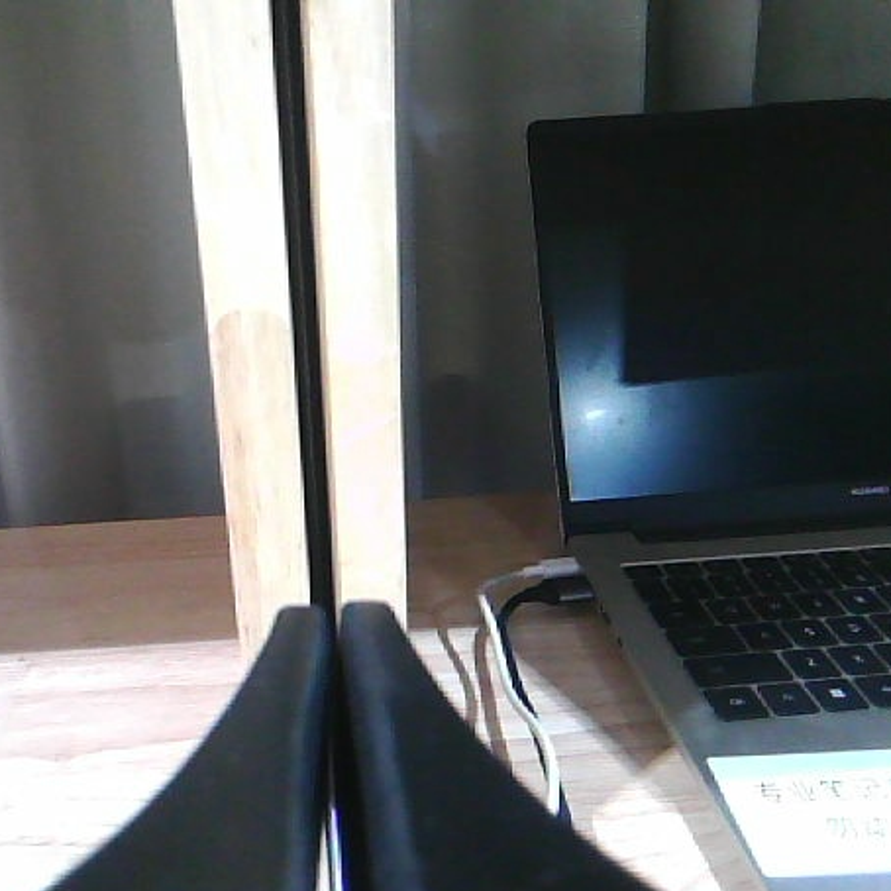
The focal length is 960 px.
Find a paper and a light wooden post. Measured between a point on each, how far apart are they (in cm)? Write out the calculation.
Paper: at (874, 809), depth ≈ 31.6 cm
Light wooden post: at (224, 38), depth ≈ 19.2 cm
Difference across the image ≈ 28.5 cm
Depth difference = 31.6 - 19.2 = 12.4 cm
Total distance = √(difference across the image² + depth difference²) = √(28.5² + 12.4²) = 31.1 cm
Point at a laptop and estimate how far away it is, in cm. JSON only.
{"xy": [760, 273], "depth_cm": 47.4}
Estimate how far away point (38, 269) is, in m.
0.587
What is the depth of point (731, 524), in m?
0.482
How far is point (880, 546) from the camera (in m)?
0.458
